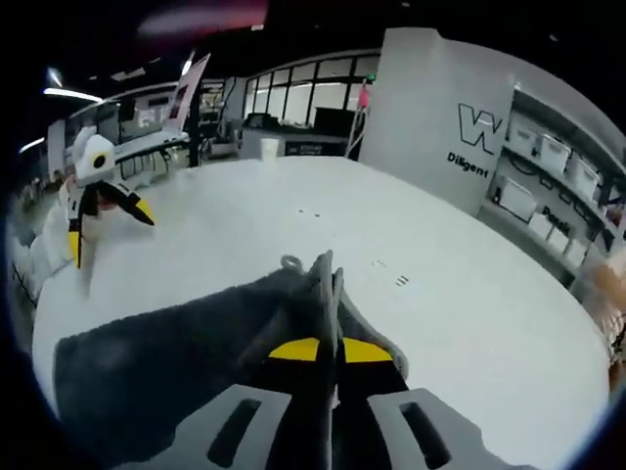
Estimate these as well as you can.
Q: From the camera, how far is pixel x=265, y=339? (in inches) No need to be exact. Reply in plain English.
A: The camera is 6 in from pixel x=265, y=339.
Q: Which is at less depth: pixel x=283, y=116 or the towel @ x=166, y=352? Reply in plain English.
A: Going with the towel @ x=166, y=352.
Q: Tell me how far into the scene pixel x=436, y=261 sits, measured from the camera. (in inches) No need to be exact. Reply in plain English.
A: It's about 13 in away.
Q: What's the z-distance of pixel x=462, y=217 from the camera? (in inches) No need to be exact. Reply in plain English.
A: The camera is 23 in from pixel x=462, y=217.
Q: Can you tell me whether pixel x=283, y=142 or pixel x=230, y=154 is closer to the camera? Reply in plain English.
A: Pixel x=283, y=142 is the nearer one.
Q: Give the depth of pixel x=325, y=175 relative to the camera. (in inches) No need to be exact. Reply in plain English.
A: The depth is 25 in.
Q: Tell me how far it is between the towel @ x=166, y=352 and pixel x=283, y=142. (in inches) No need to be exact. Reply in plain English.
A: Looks like 87 in.
